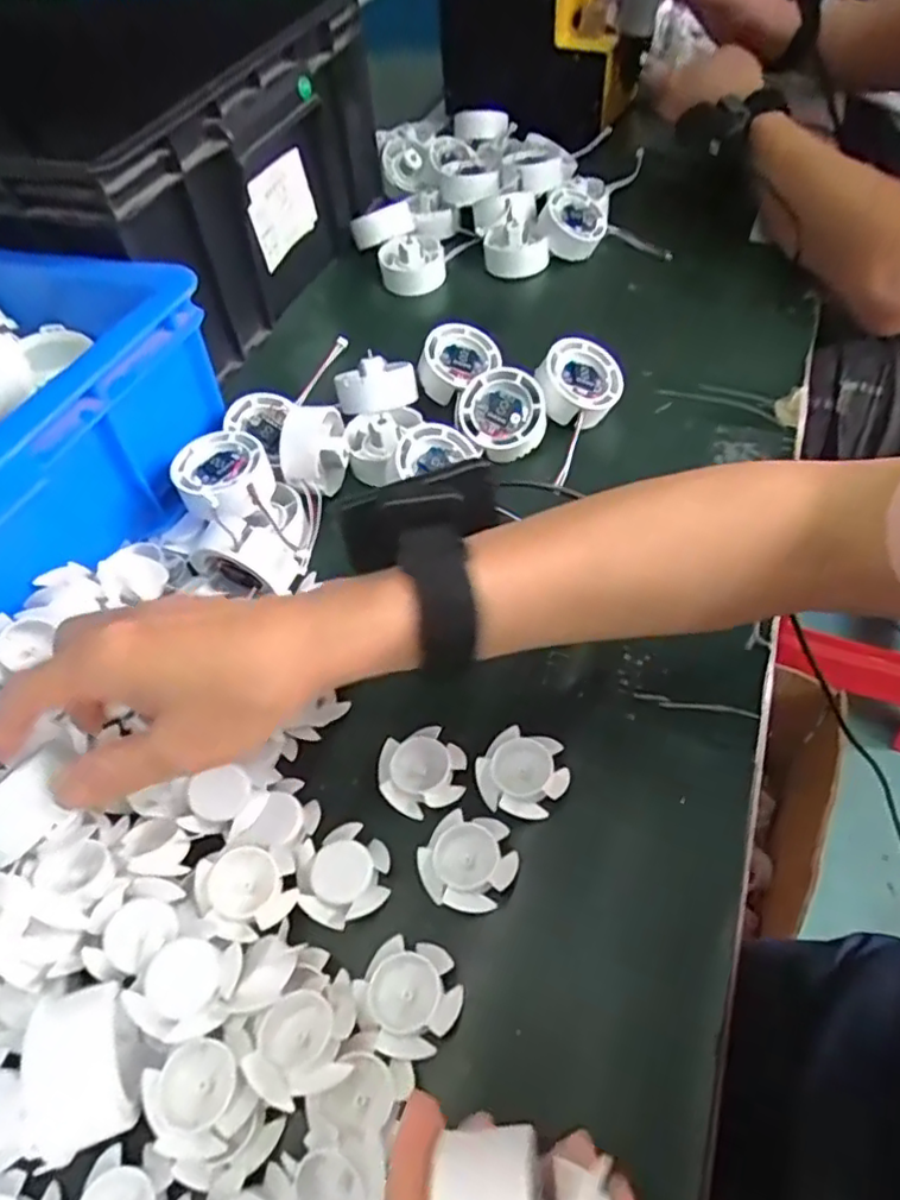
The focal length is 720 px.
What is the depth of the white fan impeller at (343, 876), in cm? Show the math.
Opposite edges: (342, 825), (342, 930)
Physical size ≈ 4.6 cm
Size in pixels = 930 - 825 = 105 px
Depth = focal length · physical size / size in pixels = 720 · 4.6 / 105 = 31.5 cm
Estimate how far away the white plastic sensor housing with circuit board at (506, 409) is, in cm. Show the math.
Opposite edges: (501, 367), (501, 464)
Physical size ≈ 6.3 cm
Size in pixels = 464 - 367 = 97 px
Depth = focal length · physical size / size in pixels = 720 · 6.3 / 97 = 46.8 cm
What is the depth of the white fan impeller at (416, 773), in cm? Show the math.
Opposite edges: (422, 729), (422, 820)
Physical size ≈ 4.3 cm
Size in pixels = 820 - 729 = 91 px
Depth = focal length · physical size / size in pixels = 720 · 4.3 / 91 = 34.0 cm
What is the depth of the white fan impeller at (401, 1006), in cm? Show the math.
Opposite edges: (399, 935), (399, 1060)
Physical size ≈ 4.9 cm
Size in pixels = 1060 - 935 = 125 px
Depth = focal length · physical size / size in pixels = 720 · 4.9 / 125 = 28.2 cm
